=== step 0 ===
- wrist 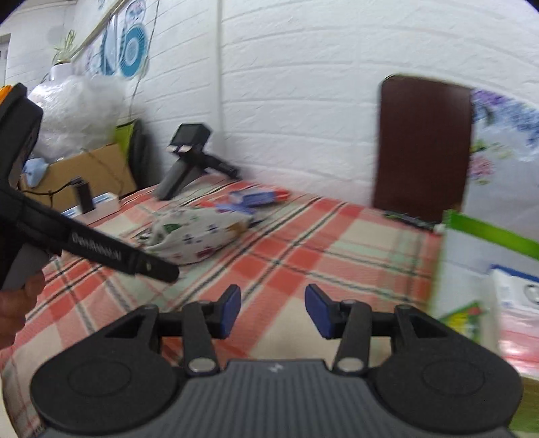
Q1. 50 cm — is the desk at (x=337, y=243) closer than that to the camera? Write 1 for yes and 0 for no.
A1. 1

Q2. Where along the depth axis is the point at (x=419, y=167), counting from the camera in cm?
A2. approx. 36.1 cm

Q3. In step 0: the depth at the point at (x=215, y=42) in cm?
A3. approx. 46.3 cm

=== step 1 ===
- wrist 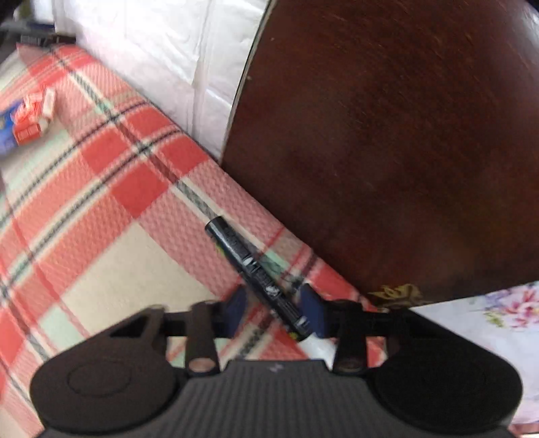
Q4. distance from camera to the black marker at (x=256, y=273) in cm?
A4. approx. 16.0 cm

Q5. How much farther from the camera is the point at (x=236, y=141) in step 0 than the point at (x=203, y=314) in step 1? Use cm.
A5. 48.0 cm

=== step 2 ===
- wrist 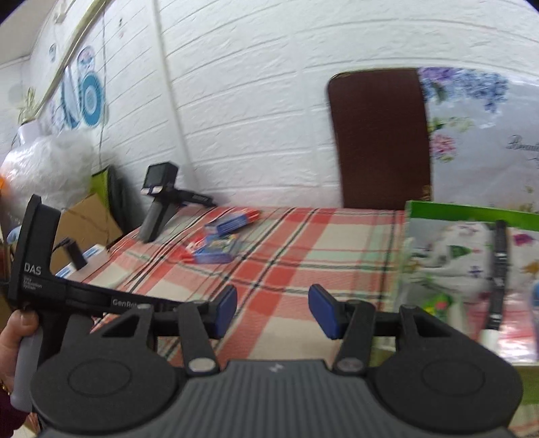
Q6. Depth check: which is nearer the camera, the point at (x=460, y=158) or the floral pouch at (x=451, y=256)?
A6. the floral pouch at (x=451, y=256)

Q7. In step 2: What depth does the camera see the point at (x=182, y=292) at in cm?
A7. approx. 32.0 cm

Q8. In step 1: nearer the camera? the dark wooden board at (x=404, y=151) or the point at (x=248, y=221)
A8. the dark wooden board at (x=404, y=151)

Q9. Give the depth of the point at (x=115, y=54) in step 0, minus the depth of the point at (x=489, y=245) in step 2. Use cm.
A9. 53.0 cm

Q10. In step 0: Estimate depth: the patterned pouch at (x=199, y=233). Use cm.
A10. approx. 27.7 cm

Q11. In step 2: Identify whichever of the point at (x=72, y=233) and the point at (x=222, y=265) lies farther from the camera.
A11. the point at (x=72, y=233)

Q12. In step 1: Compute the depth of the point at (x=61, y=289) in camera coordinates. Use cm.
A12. approx. 12.1 cm

